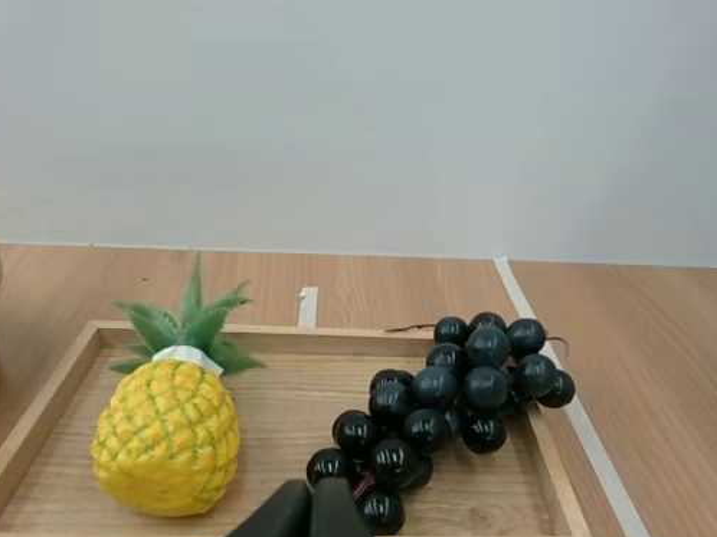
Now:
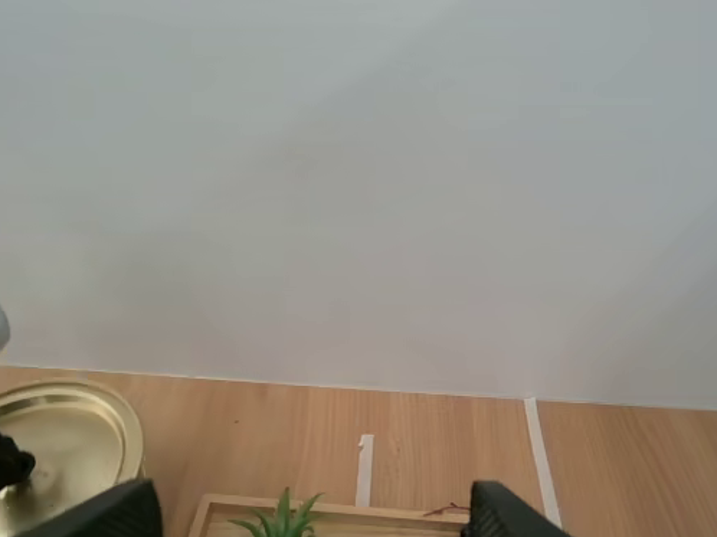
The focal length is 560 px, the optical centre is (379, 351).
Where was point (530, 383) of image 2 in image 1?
[499, 237]
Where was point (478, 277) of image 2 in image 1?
[434, 76]
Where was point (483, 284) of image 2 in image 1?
[440, 88]
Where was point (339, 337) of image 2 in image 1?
[272, 174]
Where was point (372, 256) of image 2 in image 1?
[308, 47]
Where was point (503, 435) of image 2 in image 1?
[473, 285]
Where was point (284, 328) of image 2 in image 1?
[205, 163]
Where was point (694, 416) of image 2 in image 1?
[684, 271]
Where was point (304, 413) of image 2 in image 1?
[231, 272]
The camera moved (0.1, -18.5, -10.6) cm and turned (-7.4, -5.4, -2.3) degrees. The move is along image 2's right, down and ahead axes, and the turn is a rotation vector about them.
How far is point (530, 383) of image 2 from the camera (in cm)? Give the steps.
Match in image 1: (499, 237)
Lens distortion: small
Without the rotation = (499, 237) rotated by (7.4, 5.4, 2.3) degrees = (567, 161)
Shift in y = 161 - 383 = -222 px
Pixels from centre = 161 - 351 = -190 px
Depth = (focal length * move down - pixels from centre * move ahead) / shift = (560 * (-18.5) - (-190) * (-10.6)) / (-222) = (-10360 - 2014) / (-222) = -12374 / (-222) = 55.7 cm
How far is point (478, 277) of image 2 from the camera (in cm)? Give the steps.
Match in image 1: (434, 76)
Lens distortion: small
Without the rotation = (434, 76) rotated by (7.4, 5.4, 2.3) degrees = (508, -22)
Shift in y = -22 - 277 = -299 px
Pixels from centre = -22 - 351 = -373 px
Depth = (focal length * move down - pixels from centre * move ahead) / shift = (560 * (-18.5) - (-373) * (-10.6)) / (-299) = (-10360 - 3953.8) / (-299) = -14313.8 / (-299) = 47.9 cm
